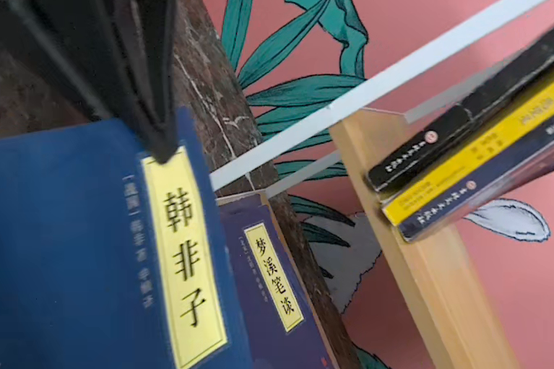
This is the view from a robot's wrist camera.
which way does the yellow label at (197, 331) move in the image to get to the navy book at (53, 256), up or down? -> Up.
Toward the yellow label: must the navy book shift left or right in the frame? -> Right.
